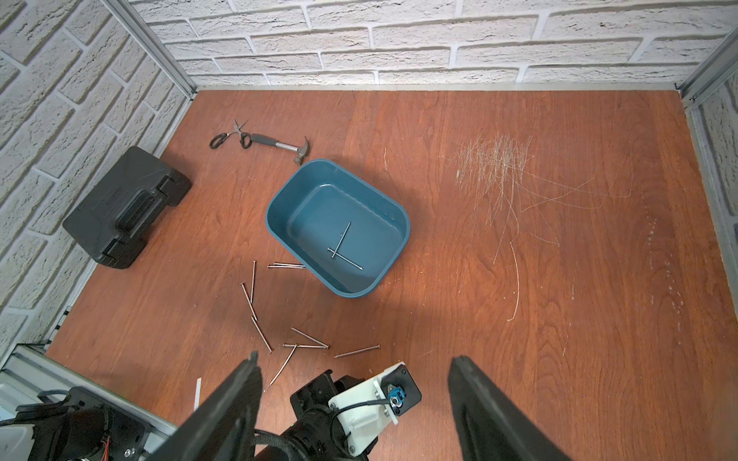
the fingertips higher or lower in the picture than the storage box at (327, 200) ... lower
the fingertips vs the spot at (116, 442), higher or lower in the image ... higher
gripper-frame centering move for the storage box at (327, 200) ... left: 6.4 cm, down: 10.0 cm
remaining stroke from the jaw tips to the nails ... 21.5 cm
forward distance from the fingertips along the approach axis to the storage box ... 42.4 cm
